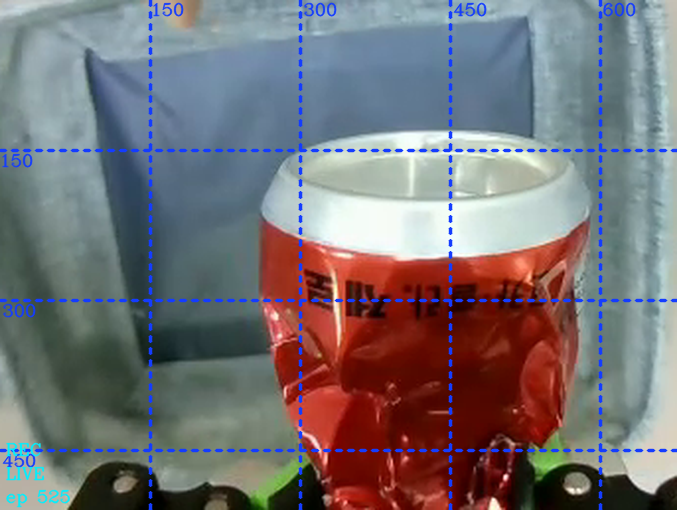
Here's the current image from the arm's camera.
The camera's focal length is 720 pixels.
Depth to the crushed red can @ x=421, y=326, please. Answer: 4.2 in
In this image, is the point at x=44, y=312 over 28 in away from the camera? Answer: no
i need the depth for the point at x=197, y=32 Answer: 12.2 in
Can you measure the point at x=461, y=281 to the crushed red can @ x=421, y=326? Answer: 0.4 in
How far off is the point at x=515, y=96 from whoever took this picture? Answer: 12.4 in
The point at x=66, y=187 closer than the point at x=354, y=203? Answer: no
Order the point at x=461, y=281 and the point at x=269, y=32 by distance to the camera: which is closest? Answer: the point at x=461, y=281
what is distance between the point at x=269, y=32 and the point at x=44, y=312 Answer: 6.8 in
